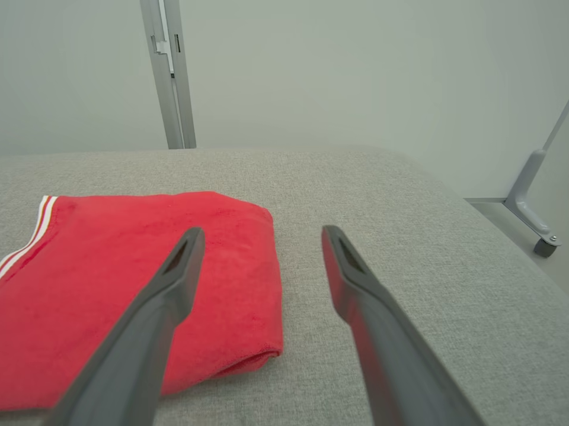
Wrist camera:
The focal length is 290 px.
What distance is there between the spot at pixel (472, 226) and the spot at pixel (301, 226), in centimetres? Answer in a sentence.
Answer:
They're about 18.9 centimeters apart.
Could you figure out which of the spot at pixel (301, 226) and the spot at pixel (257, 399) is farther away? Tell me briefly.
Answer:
Probably the spot at pixel (301, 226).
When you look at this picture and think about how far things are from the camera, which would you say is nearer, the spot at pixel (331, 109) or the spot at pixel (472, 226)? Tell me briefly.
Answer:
the spot at pixel (472, 226)
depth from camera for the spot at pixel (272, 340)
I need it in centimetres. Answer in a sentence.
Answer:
It's roughly 16.8 centimeters from the lens.
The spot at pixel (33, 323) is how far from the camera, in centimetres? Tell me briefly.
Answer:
Maybe 15.4 centimeters.
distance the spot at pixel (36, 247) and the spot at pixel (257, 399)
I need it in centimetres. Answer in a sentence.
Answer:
It comes to 20.0 centimeters.
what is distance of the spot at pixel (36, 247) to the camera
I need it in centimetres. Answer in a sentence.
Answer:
The spot at pixel (36, 247) sits about 20.5 centimeters away.
